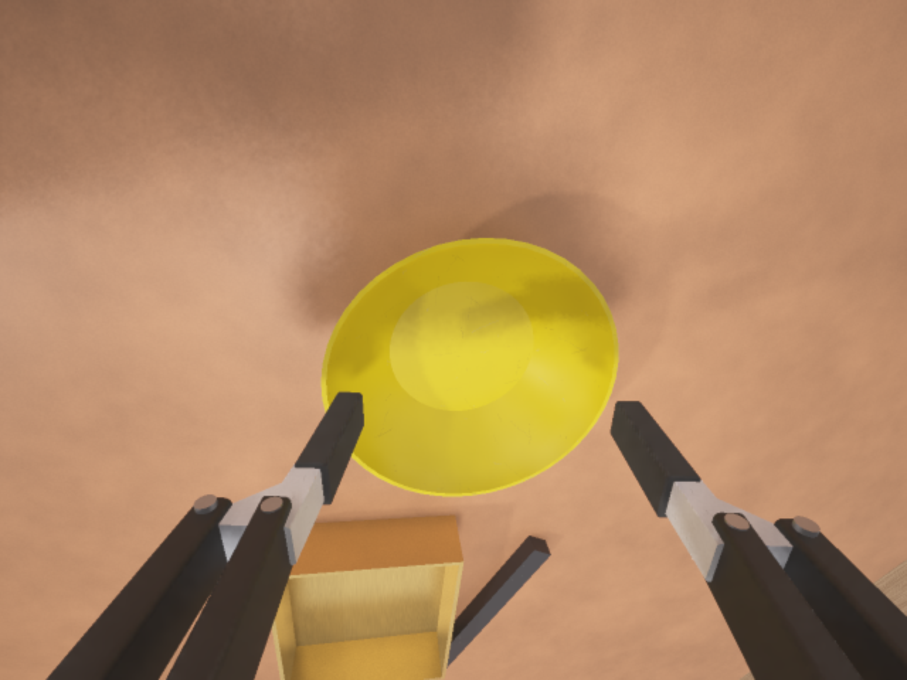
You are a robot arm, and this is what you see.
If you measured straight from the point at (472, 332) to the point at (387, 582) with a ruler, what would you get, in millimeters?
186 millimeters
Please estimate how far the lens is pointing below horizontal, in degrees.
62°
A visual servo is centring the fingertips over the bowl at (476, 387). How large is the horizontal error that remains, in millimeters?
3 millimeters
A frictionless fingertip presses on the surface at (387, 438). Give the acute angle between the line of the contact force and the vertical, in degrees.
52°
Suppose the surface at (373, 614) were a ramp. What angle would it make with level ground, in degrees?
0°
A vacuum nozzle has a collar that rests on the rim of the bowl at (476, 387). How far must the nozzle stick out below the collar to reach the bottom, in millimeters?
32 millimeters
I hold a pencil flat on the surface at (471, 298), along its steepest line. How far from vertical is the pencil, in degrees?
90°
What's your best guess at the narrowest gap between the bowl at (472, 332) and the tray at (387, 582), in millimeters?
56 millimeters
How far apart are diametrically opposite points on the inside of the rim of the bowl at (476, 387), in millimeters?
117 millimeters
